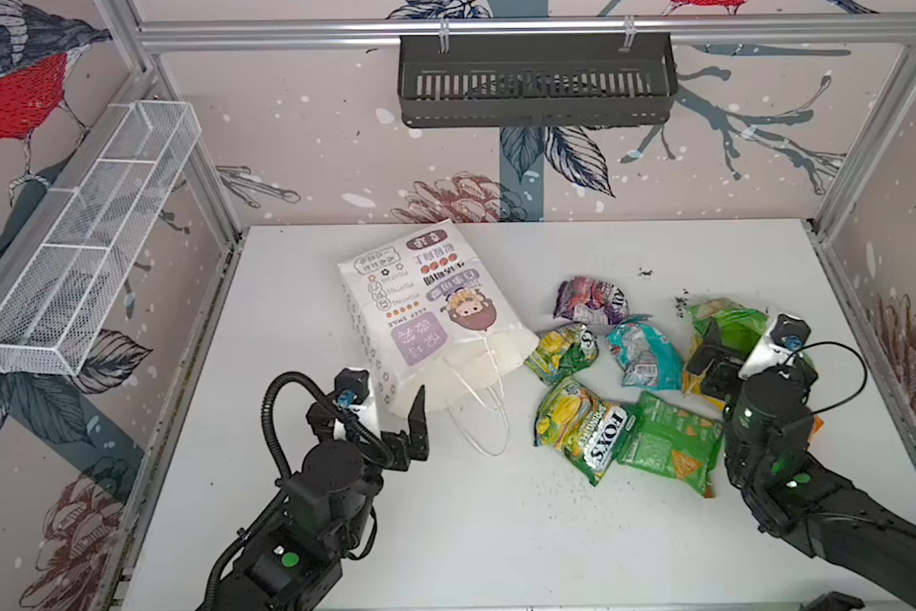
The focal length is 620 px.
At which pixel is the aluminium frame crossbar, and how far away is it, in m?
(622, 33), 0.917 m
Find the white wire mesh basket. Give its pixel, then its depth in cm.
(153, 140), 93.3 cm
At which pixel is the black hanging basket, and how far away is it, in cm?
(439, 84), 95.0 cm
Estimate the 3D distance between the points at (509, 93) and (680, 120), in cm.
29.8
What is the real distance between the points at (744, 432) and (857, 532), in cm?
12.8
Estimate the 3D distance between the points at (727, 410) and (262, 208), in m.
0.938
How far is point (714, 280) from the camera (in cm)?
115.1
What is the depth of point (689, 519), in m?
0.870
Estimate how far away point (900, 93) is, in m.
1.007
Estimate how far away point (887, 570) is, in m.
0.530
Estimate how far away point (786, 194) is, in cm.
121.4
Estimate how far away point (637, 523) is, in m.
0.865
